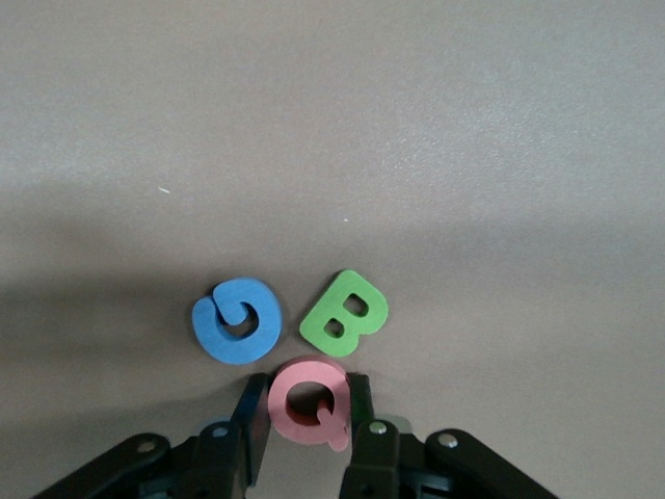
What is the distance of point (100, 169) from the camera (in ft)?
0.498

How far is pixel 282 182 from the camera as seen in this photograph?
155 millimetres

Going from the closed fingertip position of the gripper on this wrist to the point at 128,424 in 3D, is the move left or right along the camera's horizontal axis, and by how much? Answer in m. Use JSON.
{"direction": "left", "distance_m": 0.071}

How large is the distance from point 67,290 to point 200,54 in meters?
0.104

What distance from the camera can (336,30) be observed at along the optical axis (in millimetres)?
153

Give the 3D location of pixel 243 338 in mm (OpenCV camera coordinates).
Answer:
(-34, 33, 151)

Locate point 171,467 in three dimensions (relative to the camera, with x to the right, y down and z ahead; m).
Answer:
(-0.045, 0.059, 0.109)

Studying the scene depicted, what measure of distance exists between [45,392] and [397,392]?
5.48 inches

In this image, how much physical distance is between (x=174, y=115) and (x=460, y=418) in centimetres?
16.6

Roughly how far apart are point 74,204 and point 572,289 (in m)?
0.200

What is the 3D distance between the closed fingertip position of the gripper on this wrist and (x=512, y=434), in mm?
87

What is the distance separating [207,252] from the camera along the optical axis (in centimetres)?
15.6

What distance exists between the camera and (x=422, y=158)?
0.517ft

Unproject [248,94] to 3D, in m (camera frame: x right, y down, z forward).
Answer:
(-0.033, -0.060, 0.153)

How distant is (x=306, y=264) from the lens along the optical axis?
158 millimetres

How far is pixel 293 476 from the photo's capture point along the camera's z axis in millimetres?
163

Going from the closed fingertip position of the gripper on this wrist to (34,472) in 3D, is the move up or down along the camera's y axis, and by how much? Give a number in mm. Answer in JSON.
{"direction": "down", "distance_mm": 28}

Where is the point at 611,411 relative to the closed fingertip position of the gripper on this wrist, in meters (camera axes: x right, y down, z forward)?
(0.127, 0.008, 0.004)

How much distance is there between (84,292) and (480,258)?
0.156 metres

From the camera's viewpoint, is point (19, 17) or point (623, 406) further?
point (623, 406)

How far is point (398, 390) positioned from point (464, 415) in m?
0.030

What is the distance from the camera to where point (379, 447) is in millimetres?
108

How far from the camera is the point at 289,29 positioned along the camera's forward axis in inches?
5.99
